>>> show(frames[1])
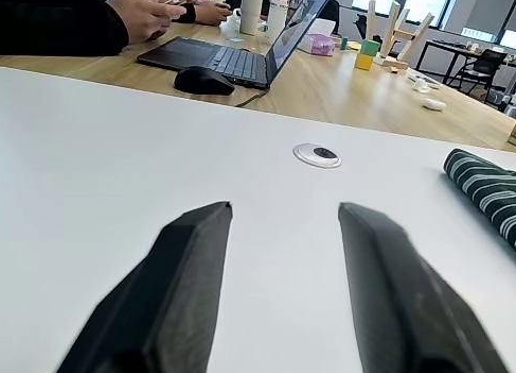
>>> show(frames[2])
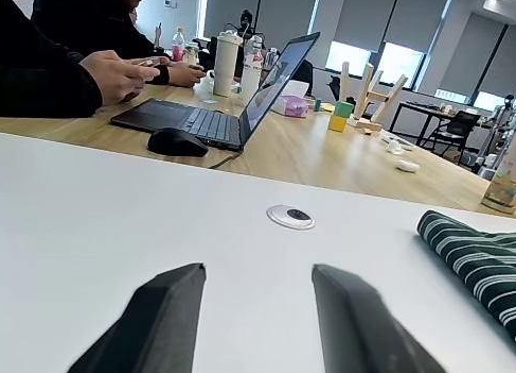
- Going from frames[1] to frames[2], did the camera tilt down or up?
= up
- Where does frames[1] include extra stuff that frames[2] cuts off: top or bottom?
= bottom
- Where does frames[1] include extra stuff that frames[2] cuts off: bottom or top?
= bottom
